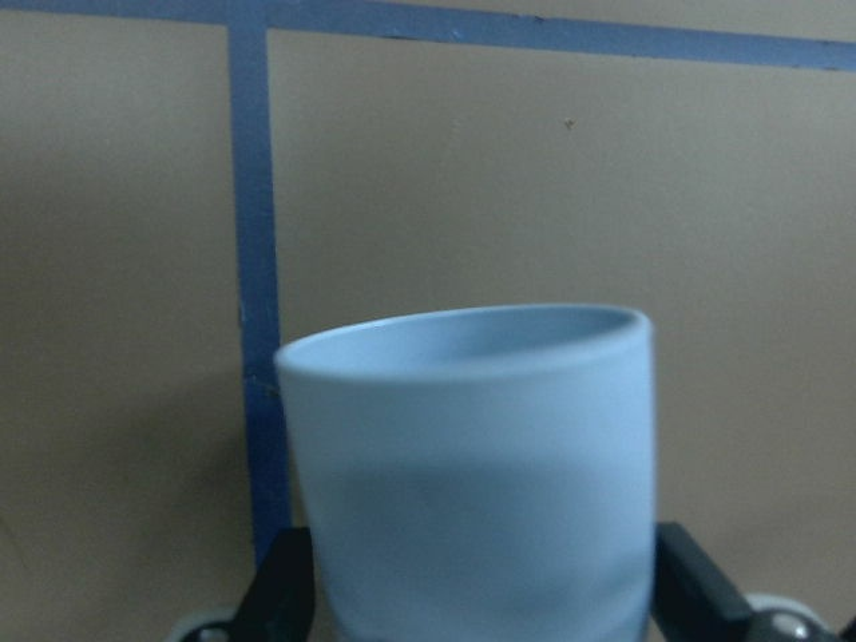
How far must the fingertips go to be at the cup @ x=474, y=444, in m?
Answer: About 0.059 m.
